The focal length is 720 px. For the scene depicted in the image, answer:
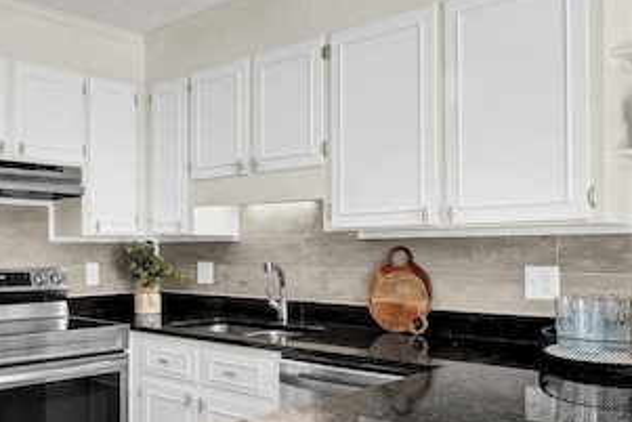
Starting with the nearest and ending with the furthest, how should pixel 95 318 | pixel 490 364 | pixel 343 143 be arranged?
pixel 490 364 < pixel 343 143 < pixel 95 318

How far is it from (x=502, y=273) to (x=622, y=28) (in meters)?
0.95

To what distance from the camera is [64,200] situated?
3.64 m

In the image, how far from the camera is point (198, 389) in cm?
301

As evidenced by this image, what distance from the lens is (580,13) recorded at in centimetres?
232

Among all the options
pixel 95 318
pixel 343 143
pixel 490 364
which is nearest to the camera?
pixel 490 364

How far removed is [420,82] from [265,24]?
0.93 m

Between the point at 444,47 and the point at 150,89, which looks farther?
the point at 150,89

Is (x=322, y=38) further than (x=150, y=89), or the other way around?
(x=150, y=89)

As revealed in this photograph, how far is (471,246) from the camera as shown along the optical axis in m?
2.89

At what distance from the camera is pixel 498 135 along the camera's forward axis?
2.47 meters

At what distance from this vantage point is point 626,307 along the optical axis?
2134 millimetres

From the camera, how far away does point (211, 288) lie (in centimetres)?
391

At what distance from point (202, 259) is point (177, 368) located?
97 centimetres

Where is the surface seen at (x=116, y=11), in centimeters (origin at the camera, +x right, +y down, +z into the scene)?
(-97, -96, 348)

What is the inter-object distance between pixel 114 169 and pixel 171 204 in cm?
35

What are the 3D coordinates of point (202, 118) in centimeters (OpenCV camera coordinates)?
(-56, -45, 351)

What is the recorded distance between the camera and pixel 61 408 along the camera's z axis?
2994 mm

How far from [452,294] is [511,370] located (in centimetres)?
79

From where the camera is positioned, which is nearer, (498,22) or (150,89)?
(498,22)

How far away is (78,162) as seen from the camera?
137 inches

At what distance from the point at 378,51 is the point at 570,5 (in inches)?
28.4

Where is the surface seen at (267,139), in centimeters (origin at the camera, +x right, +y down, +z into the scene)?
(-22, -31, 320)
